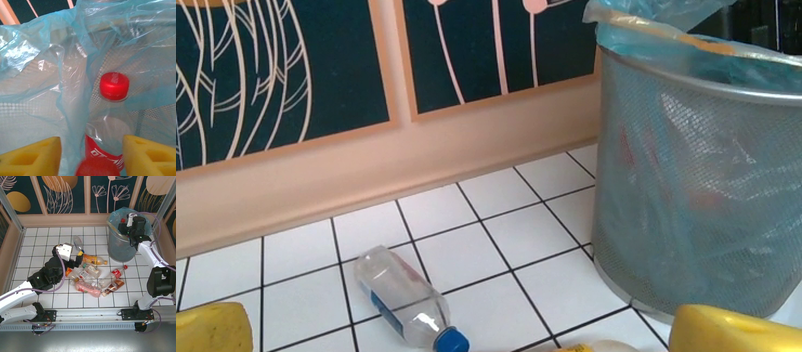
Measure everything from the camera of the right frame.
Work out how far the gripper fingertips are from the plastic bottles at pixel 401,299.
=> 39.6 cm
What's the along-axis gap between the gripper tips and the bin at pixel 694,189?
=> 23.8 cm
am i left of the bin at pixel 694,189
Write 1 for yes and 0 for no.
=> 1
